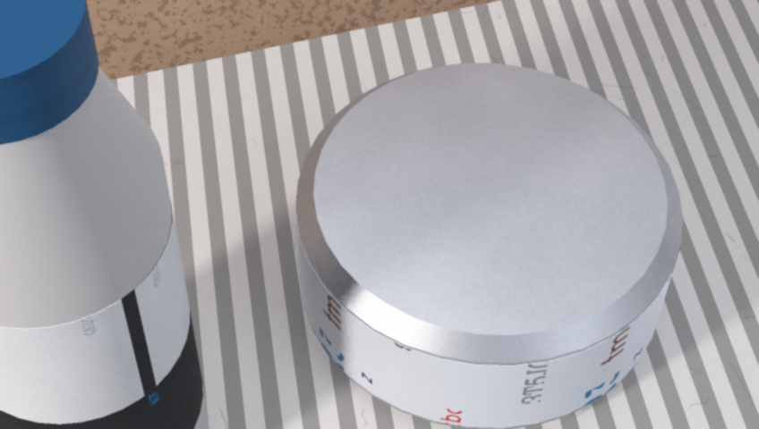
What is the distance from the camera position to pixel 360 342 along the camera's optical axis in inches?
11.06

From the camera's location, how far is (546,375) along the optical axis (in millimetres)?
273

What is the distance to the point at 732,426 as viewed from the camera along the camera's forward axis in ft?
0.97

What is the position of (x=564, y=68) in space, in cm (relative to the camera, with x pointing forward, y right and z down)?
(36.3, 5.0, -4.0)

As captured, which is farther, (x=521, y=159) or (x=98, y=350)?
(x=521, y=159)

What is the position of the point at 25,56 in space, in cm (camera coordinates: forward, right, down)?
(18.8, -5.0, -2.2)

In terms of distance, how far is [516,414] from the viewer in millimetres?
284

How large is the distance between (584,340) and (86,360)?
100 mm

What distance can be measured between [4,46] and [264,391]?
129 millimetres

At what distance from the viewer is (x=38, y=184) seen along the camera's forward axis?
0.20m

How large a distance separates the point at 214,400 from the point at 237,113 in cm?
8.7

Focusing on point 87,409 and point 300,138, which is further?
point 300,138

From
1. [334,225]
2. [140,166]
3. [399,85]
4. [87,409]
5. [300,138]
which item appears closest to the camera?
[140,166]

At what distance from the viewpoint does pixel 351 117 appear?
0.995ft

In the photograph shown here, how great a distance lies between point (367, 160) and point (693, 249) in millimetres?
87

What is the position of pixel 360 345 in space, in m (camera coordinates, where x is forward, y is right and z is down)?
(0.282, -0.004, 0.028)

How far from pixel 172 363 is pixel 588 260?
8.9 cm

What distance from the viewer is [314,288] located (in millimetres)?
288

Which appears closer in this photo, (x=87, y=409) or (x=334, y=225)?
(x=87, y=409)

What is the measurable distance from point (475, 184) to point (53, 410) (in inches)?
4.08

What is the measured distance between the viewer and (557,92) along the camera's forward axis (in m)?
0.31

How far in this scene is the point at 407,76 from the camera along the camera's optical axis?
312 millimetres

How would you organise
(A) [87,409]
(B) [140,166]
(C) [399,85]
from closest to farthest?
(B) [140,166] < (A) [87,409] < (C) [399,85]
